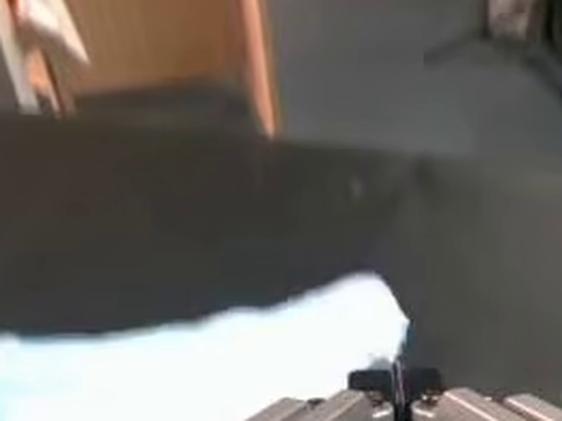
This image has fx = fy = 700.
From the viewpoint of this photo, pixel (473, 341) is 26.1 centimetres away.
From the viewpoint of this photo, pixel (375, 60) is 222.6 centimetres away.
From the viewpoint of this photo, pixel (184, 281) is 30.2 centimetres away.
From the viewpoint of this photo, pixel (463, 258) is 29.6 centimetres away.
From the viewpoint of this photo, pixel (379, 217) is 32.3 centimetres away.
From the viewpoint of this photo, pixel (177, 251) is 31.7 centimetres away.
